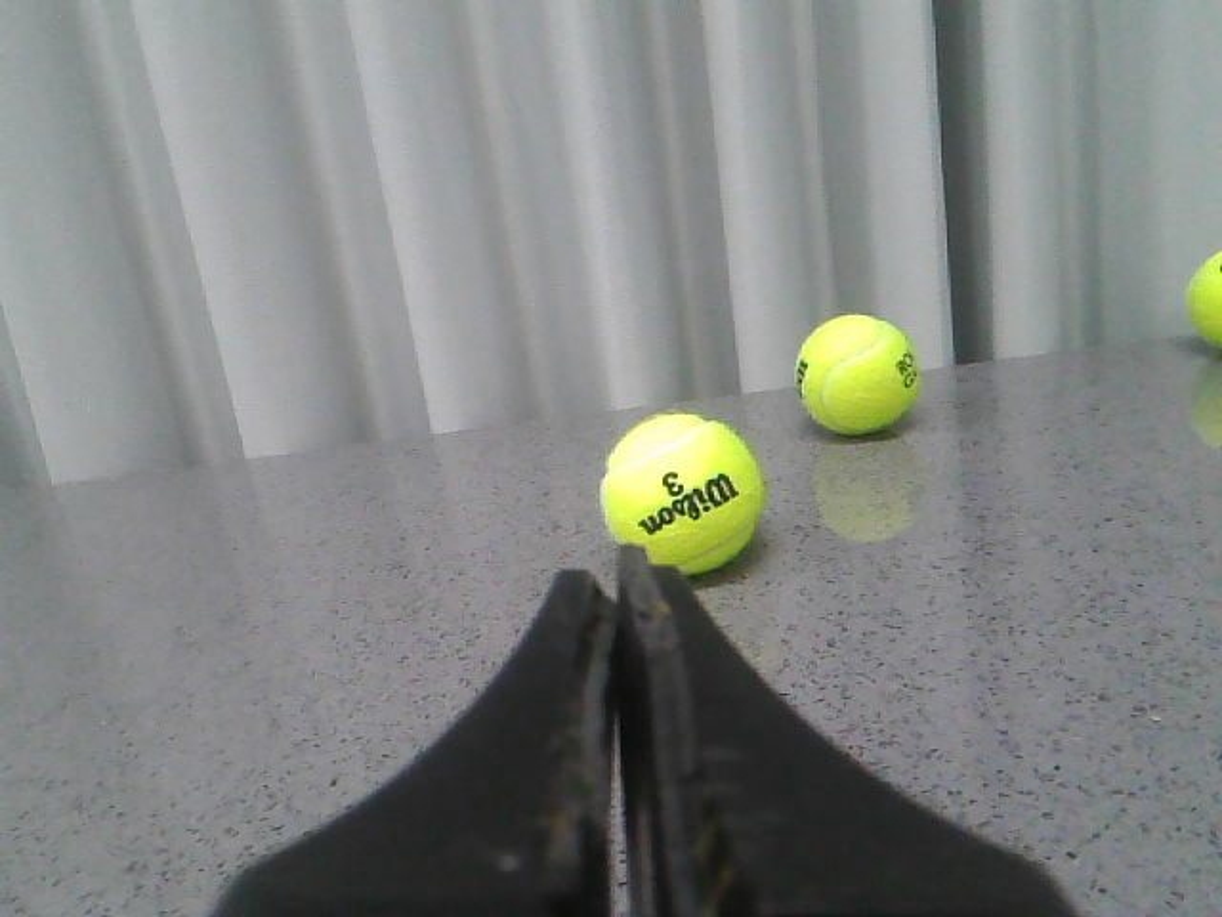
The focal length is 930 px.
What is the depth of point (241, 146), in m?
0.64
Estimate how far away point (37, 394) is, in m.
0.68
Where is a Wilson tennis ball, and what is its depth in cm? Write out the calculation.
Pixel: (680, 491)
Endpoints: (608, 462), (758, 518)
Span in the image = sqrt((758 - 608)**2 + (518 - 462)**2) = 160 px
Physical span ~ 6.5 cm
Distance = focal length * physical span / span in the image = 930 * 6.5 / 160 = 37.8 cm
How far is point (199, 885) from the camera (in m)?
0.26
